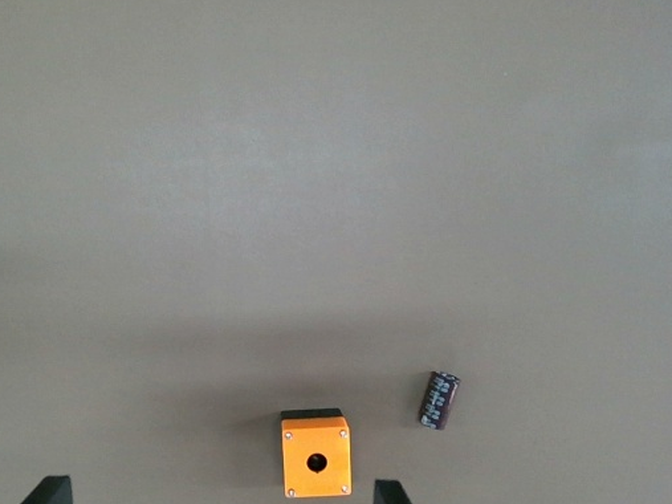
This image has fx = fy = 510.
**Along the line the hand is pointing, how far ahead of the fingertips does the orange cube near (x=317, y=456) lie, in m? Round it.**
0.39

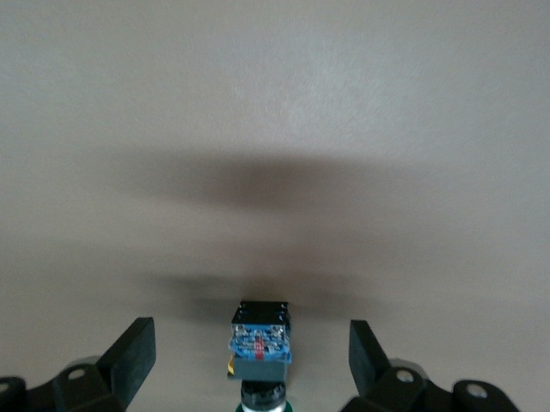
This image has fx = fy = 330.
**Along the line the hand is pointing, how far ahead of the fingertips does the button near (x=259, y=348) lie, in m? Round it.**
0.03

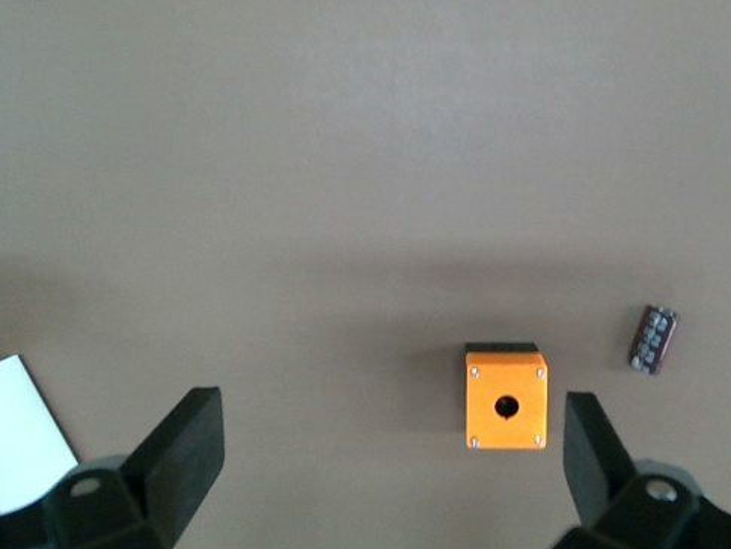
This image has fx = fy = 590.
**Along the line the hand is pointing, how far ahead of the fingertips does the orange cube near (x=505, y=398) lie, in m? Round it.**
0.36

